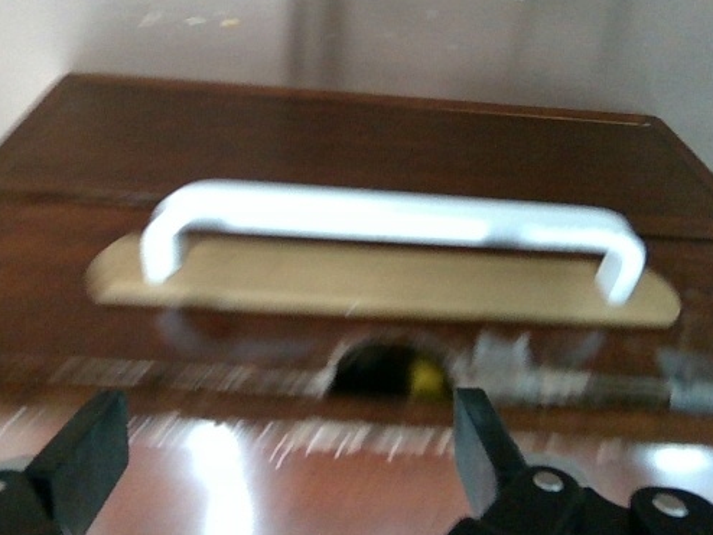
1. Horizontal and vertical move so the jaws point at the handle at (217, 205) (mm)?
23 mm left, 60 mm up
2. Project the fingertip-to-handle at (217, 205) vector onto the approach axis: how long is it (mm)?
12 mm
